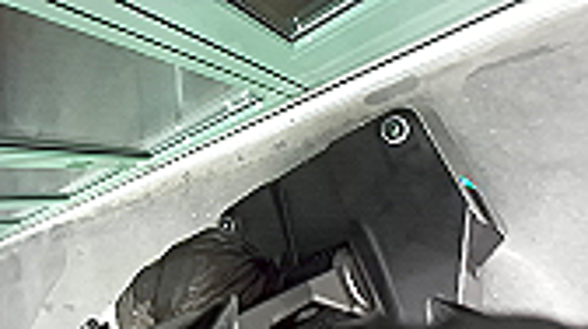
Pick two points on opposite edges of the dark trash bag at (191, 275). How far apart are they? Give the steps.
Physical size ≈ 24.8 cm
Opposite edges: (129, 289), (266, 259)
Size in the image = √((266 - 129)² + (289 - 259)²) = 140 px
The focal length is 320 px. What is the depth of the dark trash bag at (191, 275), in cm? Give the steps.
Distance from the camera = focal length × physical size / size in the image = 320 × 24.8 / 140 = 56.7 cm
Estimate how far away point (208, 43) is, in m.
0.705
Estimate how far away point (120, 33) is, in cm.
60.2
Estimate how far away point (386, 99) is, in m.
0.914
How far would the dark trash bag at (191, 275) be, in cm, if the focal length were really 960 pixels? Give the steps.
Distance from the camera = focal length × physical size / size in the image = 960 × 24.8 / 140 = 170.1 cm
